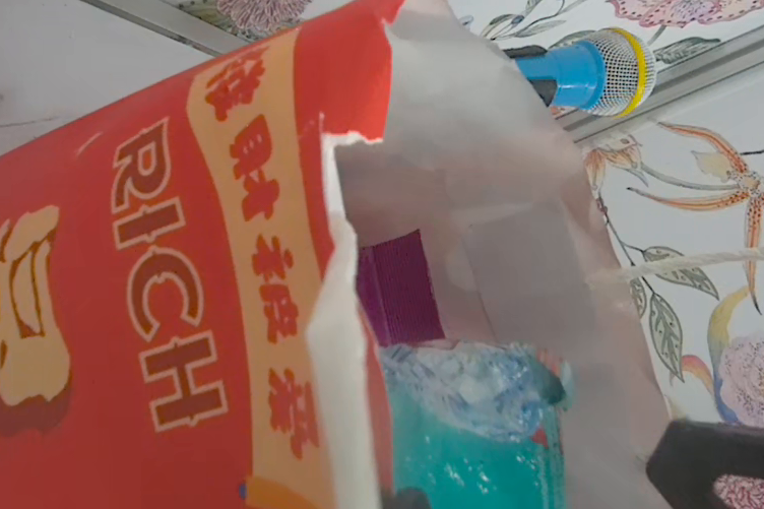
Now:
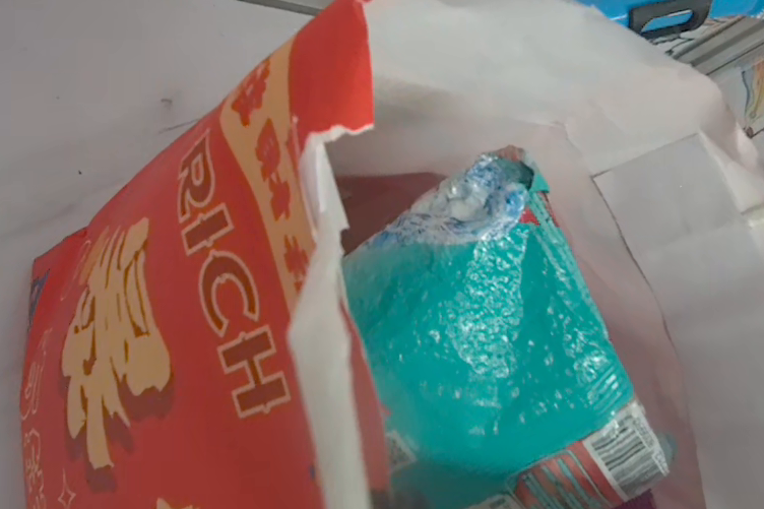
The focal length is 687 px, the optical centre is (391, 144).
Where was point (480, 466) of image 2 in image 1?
hidden
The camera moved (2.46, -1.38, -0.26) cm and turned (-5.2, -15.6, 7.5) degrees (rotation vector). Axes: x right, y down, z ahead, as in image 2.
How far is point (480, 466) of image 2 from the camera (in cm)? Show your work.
Match in image 1: hidden, so can't triangulate
Estimated depth ~ 18.1 cm
